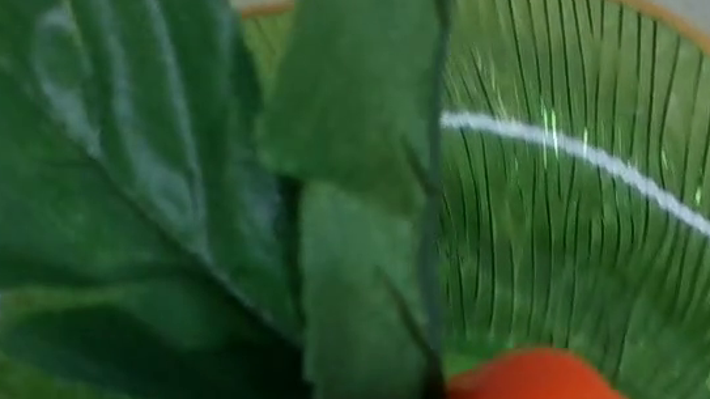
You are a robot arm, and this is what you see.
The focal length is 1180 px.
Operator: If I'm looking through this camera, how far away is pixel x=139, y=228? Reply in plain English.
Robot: The estimated depth of pixel x=139, y=228 from the camera is 8.8cm.
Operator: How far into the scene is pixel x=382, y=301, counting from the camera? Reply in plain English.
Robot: The range from the camera to pixel x=382, y=301 is 9.1cm.
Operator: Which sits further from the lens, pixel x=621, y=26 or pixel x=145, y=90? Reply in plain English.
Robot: Of pixel x=145, y=90 and pixel x=621, y=26, the one sitting further away is pixel x=621, y=26.
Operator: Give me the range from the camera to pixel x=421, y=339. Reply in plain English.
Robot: The distance from the camera to pixel x=421, y=339 is 9.5cm.
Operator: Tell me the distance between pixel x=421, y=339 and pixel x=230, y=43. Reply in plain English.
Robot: In the real scene, pixel x=421, y=339 and pixel x=230, y=43 are separated by 2.7cm, point to point.
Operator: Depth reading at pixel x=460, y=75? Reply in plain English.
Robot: Pixel x=460, y=75 has a depth from the camera of 26.8cm.
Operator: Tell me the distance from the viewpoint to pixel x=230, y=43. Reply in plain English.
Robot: Pixel x=230, y=43 has a depth from the camera of 8.8cm.
